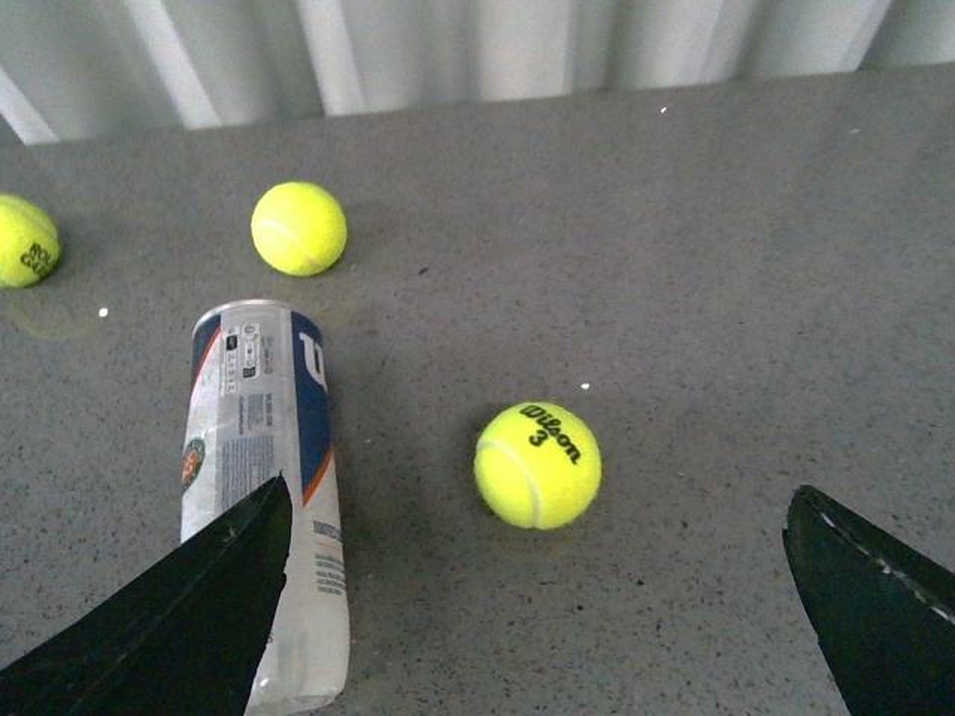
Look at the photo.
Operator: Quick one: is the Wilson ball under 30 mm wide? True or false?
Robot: False
